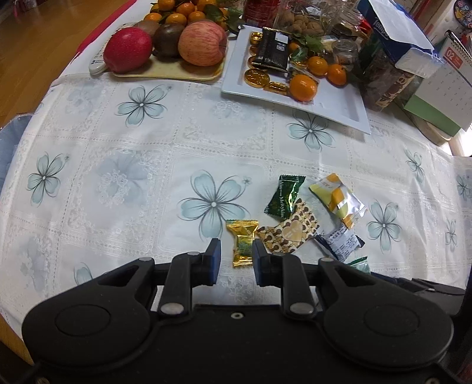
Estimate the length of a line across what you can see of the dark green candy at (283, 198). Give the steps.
Actual size: about 5.7 cm
Opposite edges: (275, 218), (294, 175)
Size in pixels = sqrt((294 - 275)^2 + (218 - 175)^2) = 47 px
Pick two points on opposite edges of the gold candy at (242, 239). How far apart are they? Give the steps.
Actual size: about 5.0 cm
Opposite edges: (242, 219), (242, 266)
Size in pixels = 266 - 219 = 47 px
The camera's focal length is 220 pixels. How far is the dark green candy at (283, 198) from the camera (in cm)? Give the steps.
Distance from the camera = focal length * actual size / size in pixels = 220 * 5.7 / 47 = 26.7 cm
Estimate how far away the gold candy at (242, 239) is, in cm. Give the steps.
Distance from the camera = focal length * actual size / size in pixels = 220 * 5.0 / 47 = 23.4 cm
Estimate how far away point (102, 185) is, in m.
0.233
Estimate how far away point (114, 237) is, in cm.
21.7
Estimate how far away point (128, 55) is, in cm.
25.2
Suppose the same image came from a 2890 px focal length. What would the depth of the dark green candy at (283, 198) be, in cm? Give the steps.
Distance from the camera = focal length * actual size / size in pixels = 2890 * 5.7 / 47 = 350.5 cm
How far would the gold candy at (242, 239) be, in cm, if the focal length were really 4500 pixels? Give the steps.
Distance from the camera = focal length * actual size / size in pixels = 4500 * 5.0 / 47 = 478.7 cm
